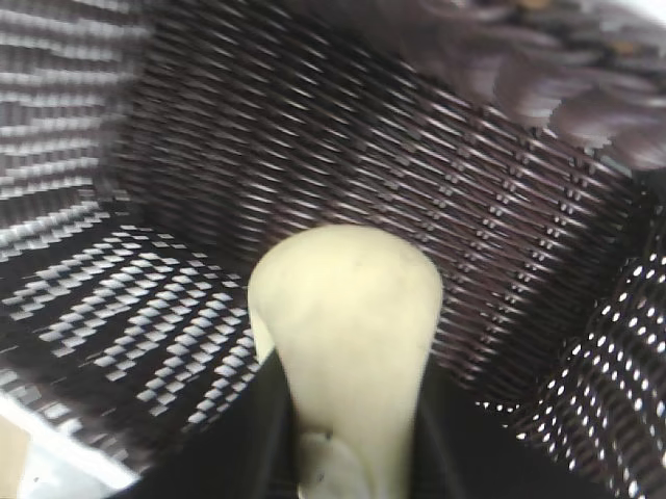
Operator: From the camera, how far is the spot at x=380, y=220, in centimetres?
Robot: About 24cm
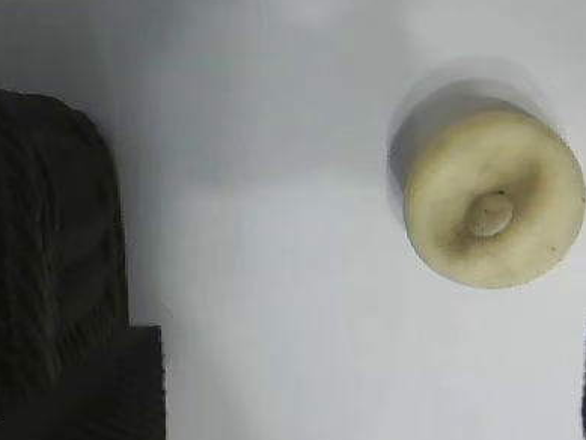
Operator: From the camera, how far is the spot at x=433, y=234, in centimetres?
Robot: About 25cm
